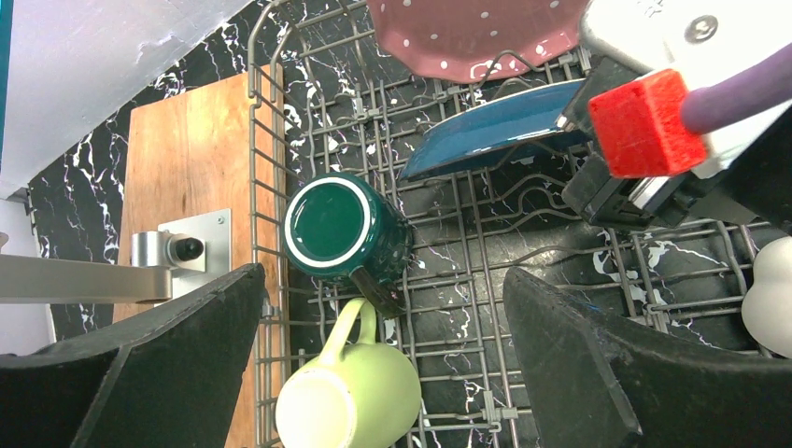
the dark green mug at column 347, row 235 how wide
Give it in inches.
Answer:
approx. 2.8 in
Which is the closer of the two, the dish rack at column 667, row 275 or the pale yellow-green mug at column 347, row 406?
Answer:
the pale yellow-green mug
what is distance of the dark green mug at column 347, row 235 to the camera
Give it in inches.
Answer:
approx. 11.4 in
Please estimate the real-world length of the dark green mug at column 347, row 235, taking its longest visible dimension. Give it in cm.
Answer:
approx. 11.0 cm
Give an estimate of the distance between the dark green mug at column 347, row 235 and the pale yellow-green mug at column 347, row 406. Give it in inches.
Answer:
approx. 4.4 in
